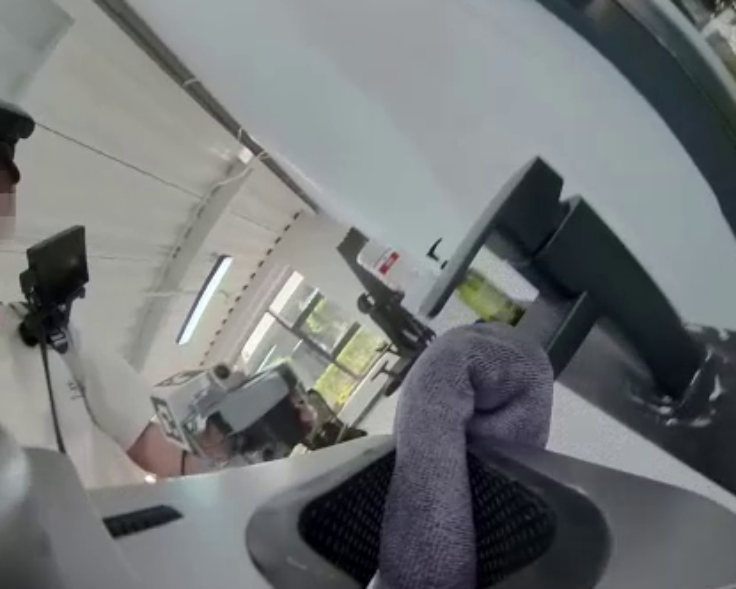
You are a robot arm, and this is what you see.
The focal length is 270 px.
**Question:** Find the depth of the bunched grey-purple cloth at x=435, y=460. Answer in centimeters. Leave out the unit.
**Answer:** 7.7

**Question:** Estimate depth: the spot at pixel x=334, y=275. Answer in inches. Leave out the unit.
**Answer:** 166.8

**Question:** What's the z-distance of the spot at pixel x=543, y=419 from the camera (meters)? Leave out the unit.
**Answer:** 0.086

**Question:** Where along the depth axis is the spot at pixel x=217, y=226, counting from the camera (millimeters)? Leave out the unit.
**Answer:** 2853

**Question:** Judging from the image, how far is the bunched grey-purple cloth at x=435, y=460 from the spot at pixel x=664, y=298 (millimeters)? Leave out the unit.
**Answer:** 151

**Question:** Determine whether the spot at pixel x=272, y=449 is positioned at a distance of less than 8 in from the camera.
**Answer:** Nope

